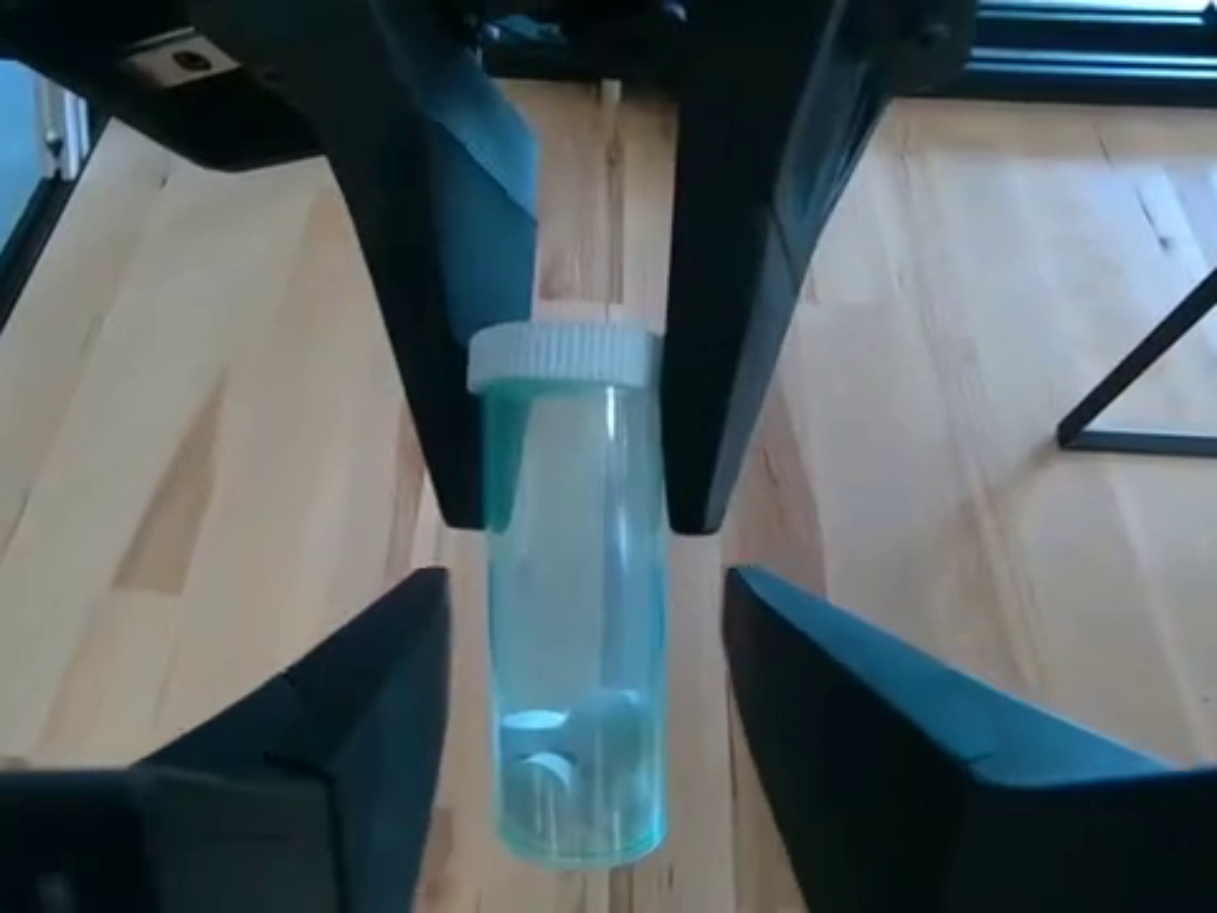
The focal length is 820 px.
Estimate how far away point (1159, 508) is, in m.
0.365
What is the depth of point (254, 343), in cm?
41.6
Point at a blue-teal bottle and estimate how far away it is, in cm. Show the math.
Position in the image: (561, 376)
Edge pixels: (562, 323), (586, 865)
Span in the image = sqrt((586 - 562)^2 + (865 - 323)^2) = 543 px
True span: about 6.5 cm
Distance = focal length * true span / span in the image = 820 * 6.5 / 543 = 9.8 cm
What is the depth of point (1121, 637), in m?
0.335
